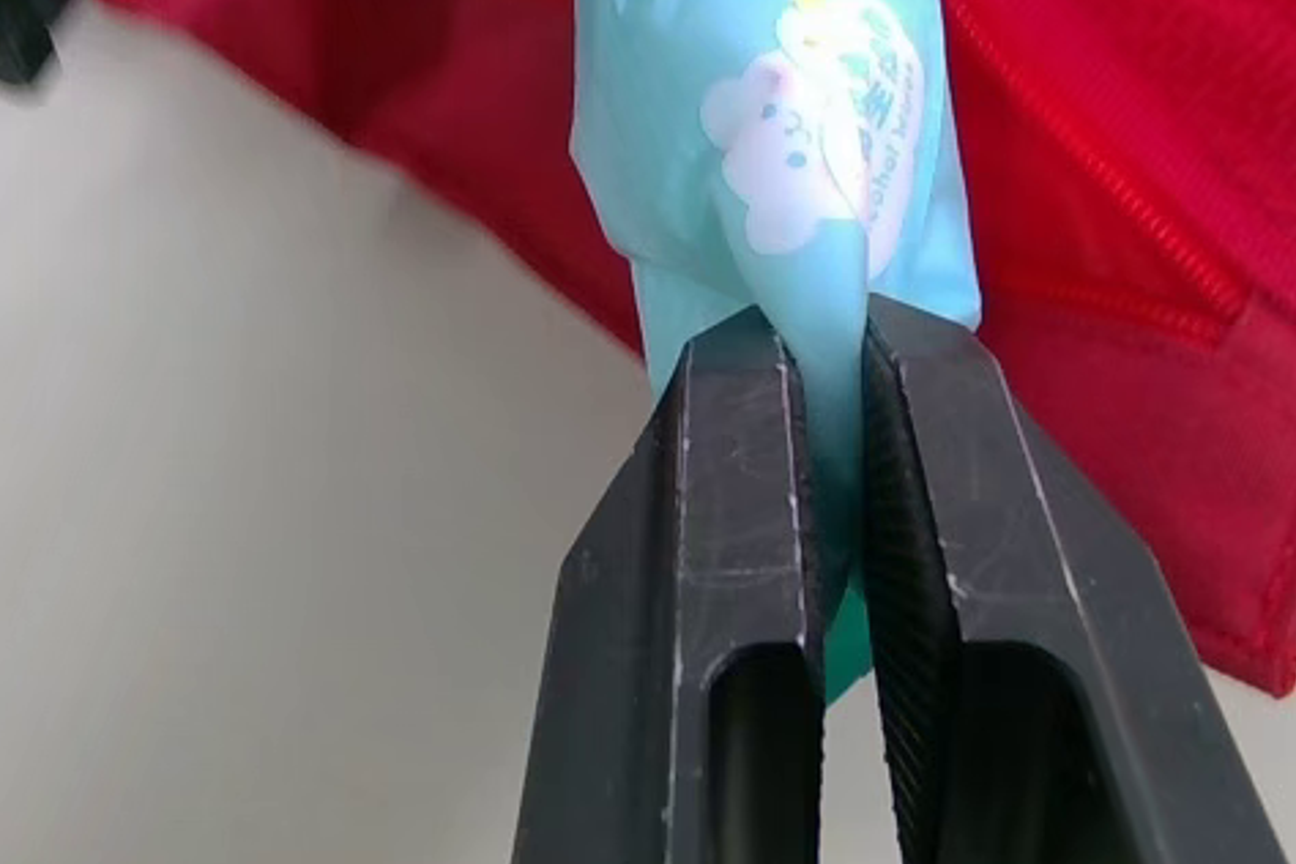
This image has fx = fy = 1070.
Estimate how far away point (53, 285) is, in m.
0.17
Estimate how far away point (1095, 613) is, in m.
0.06
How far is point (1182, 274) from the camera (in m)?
0.15
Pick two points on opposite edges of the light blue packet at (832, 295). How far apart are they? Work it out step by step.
Actual size: about 3.8 cm
Opposite edges: (640, 322), (973, 276)
Size in the image = sqrt((973 - 640)^2 + (322 - 276)^2) = 336 px
